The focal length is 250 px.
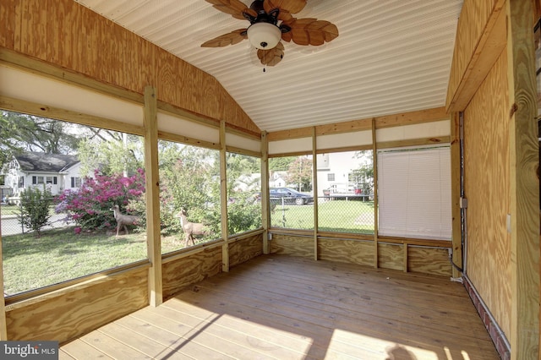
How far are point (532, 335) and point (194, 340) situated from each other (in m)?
2.36

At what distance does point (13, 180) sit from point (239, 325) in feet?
7.60

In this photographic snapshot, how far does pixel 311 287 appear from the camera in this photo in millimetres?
3344

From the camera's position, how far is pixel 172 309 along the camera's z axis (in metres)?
2.81

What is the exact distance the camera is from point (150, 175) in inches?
114

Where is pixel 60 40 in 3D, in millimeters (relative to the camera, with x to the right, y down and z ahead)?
(-1852, -1233, 2176)

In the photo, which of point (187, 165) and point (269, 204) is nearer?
point (187, 165)

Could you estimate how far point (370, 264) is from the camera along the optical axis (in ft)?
13.8

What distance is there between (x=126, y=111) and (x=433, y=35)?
3.44m

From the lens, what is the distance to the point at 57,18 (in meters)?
2.16

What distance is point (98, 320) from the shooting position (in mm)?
2424

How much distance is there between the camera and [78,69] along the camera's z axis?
2295mm

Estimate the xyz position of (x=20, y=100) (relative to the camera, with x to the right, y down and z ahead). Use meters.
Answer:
(-2.00, -0.63, 1.97)

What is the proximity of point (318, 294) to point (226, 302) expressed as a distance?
1.14 m

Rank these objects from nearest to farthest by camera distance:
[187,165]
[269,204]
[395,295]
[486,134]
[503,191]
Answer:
1. [503,191]
2. [486,134]
3. [395,295]
4. [187,165]
5. [269,204]

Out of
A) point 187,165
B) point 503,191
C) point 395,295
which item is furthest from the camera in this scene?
point 187,165

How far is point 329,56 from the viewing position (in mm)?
3094

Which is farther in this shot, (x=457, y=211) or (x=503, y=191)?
(x=457, y=211)

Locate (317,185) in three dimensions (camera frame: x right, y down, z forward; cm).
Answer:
(90, 11, 472)

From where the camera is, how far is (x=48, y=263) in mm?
2154

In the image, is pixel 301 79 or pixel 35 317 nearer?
pixel 35 317

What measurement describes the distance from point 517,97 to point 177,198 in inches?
138

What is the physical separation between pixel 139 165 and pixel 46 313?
1583 millimetres
